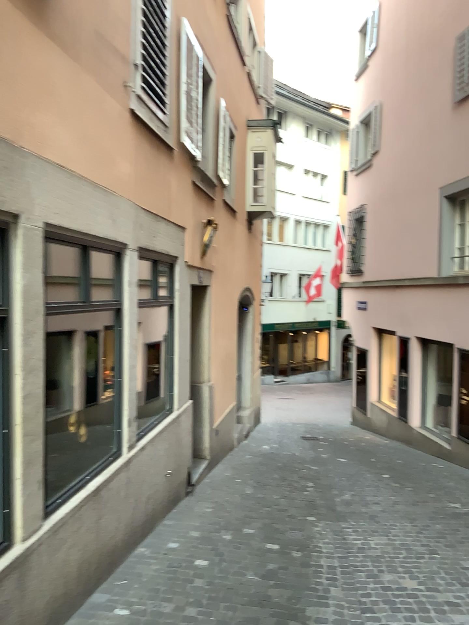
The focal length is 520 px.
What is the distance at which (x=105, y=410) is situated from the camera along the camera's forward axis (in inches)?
152

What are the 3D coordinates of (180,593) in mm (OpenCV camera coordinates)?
(-372, 1923, 3564)

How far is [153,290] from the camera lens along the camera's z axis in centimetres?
477

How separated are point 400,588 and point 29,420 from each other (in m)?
2.86

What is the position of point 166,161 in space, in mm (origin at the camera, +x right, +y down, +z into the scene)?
(-651, -1403, 4914)

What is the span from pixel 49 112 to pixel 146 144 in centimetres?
165

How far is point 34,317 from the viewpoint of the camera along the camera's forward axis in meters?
2.71

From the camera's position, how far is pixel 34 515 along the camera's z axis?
2785 mm

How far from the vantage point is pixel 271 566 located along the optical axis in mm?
4047

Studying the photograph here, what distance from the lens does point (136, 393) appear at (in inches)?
175

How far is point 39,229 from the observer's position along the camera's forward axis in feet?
9.10

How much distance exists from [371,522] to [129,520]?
91.4 inches

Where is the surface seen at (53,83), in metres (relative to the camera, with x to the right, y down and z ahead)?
(-1.01, -1.26, 2.91)

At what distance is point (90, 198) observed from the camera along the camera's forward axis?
11.2 feet

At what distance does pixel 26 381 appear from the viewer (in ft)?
8.84

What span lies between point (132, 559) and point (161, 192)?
3.09 metres

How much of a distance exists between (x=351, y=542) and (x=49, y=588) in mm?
2658

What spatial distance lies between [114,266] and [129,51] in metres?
1.66
